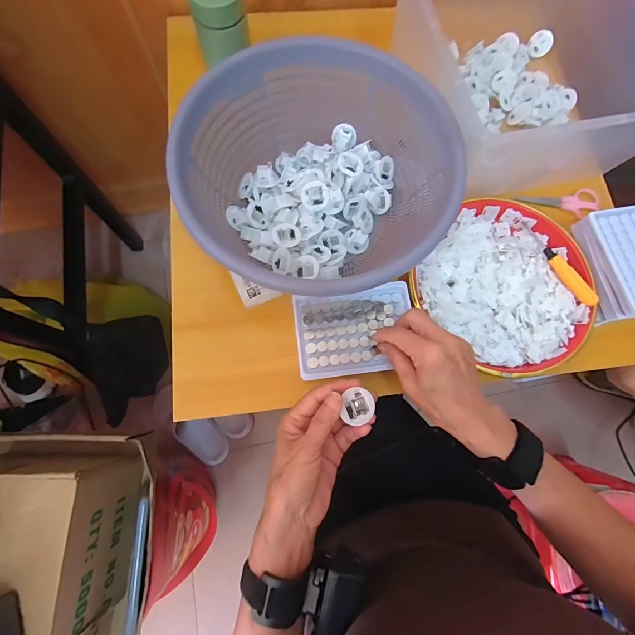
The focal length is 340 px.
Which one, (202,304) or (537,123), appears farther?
(537,123)

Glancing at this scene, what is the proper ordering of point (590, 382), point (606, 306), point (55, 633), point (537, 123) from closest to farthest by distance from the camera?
point (55, 633) → point (606, 306) → point (537, 123) → point (590, 382)

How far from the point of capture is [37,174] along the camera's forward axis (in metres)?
1.01

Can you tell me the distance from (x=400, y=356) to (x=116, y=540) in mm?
423

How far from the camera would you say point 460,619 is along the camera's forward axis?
237mm

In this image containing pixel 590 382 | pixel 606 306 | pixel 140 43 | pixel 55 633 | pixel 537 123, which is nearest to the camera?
pixel 55 633

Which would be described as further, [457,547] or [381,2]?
[381,2]

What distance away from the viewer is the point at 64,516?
33.7 centimetres

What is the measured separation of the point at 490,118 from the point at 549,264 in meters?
0.22

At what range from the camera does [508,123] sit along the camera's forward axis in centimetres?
48.2

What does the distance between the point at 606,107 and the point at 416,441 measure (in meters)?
0.54

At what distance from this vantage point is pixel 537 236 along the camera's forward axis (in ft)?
1.42

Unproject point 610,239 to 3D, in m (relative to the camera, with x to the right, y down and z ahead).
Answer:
(0.350, -0.094, 0.407)

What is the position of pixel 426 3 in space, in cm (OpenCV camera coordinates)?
(11.3, -32.8, 35.5)

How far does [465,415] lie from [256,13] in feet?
2.16

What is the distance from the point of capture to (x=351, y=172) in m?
0.41

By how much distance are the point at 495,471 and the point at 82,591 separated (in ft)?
1.44

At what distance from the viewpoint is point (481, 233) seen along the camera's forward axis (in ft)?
1.40

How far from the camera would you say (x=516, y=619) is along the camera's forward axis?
222mm

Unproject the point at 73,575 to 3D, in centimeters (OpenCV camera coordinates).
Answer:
(-24.8, 26.2, 34.5)

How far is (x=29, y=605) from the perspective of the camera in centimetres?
32.6

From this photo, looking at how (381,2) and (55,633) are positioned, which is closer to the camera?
(55,633)

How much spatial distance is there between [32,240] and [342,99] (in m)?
1.04
